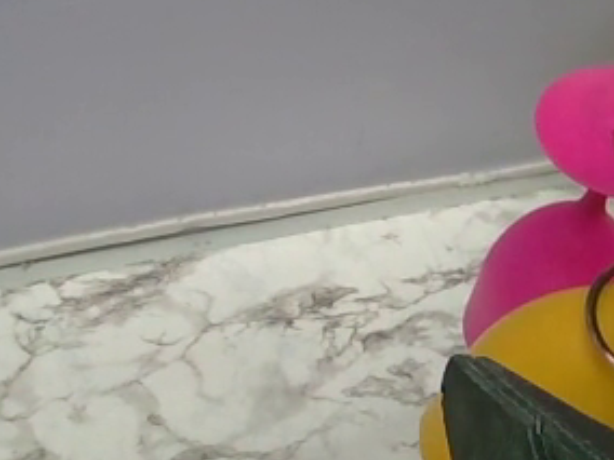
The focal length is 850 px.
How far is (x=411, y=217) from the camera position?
0.783 meters

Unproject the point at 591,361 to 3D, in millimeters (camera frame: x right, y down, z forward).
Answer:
(100, 47, 307)

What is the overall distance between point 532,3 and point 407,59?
0.348 feet

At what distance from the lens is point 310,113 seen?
28.43 inches

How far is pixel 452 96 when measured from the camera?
2.463 ft

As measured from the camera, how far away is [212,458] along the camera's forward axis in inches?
24.48

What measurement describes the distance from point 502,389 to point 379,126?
2.103 feet

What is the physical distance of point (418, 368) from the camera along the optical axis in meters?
0.679

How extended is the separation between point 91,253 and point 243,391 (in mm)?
196

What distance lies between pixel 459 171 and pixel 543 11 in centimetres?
17.4

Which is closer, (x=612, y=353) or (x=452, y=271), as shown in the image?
(x=612, y=353)

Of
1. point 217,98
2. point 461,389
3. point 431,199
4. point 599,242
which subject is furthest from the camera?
point 431,199

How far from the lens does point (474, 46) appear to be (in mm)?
714

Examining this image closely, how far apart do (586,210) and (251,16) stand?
32.1 centimetres

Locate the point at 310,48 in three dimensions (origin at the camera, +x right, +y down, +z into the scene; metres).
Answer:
(0.001, -0.141, 0.671)

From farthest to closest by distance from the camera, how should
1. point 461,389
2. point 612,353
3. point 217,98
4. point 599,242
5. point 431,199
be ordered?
point 431,199, point 217,98, point 599,242, point 612,353, point 461,389

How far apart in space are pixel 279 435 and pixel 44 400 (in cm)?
18.7

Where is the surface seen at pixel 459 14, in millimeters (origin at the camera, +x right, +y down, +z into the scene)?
(118, -169, 685)

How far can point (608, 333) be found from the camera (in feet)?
1.004

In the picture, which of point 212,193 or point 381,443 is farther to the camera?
point 212,193

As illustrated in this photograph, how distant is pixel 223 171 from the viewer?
74.6cm

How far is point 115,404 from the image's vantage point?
25.46 inches

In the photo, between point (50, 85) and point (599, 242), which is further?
point (50, 85)
